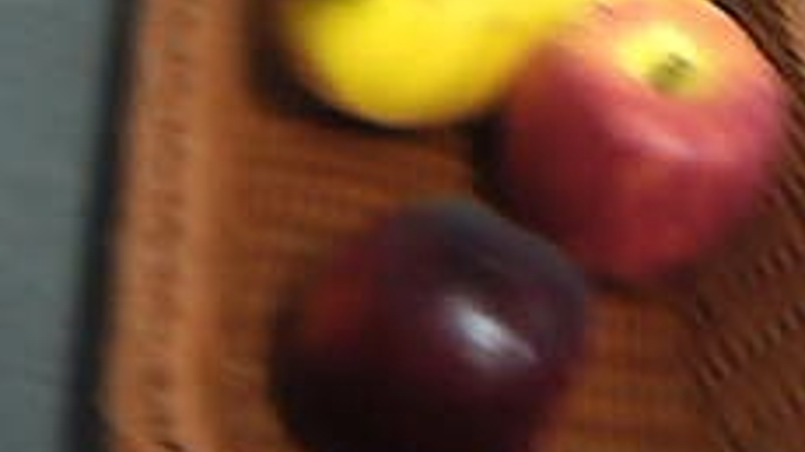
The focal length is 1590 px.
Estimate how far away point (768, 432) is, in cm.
39.1
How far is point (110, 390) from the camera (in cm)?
28.0
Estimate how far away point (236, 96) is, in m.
0.41
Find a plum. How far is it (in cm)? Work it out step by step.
Location: (432, 345)
Edges: (302, 276), (548, 423)
Size in pixels = √((548 − 302)² + (423 − 276)²) = 287 px
True size ≈ 6.1 cm
Distance from the camera = focal length × true size ÷ size in pixels = 1590 × 6.1 ÷ 287 = 33.8 cm
